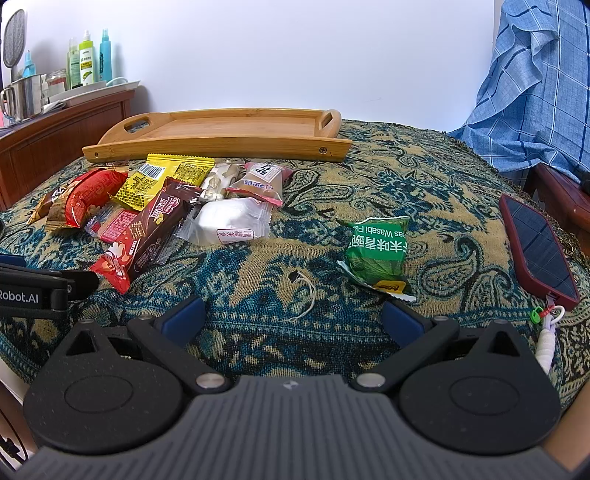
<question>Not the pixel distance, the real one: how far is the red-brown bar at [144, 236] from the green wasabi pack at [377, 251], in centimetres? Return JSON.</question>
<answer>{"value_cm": 14.6}</answer>
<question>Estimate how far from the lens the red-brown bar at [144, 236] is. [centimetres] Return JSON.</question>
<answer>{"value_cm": 16.2}</answer>
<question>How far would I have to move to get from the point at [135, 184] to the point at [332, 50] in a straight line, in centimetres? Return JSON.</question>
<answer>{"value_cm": 61.6}</answer>
